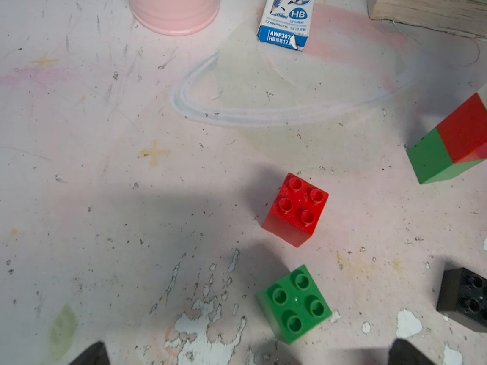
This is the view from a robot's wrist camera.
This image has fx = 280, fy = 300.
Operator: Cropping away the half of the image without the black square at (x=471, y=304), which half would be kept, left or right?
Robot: right
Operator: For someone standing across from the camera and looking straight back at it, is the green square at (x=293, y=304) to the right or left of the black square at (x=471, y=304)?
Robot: right
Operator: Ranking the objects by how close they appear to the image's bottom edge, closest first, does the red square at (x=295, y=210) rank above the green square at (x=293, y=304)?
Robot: no
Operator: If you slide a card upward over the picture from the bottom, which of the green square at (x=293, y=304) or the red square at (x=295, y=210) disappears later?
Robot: the red square
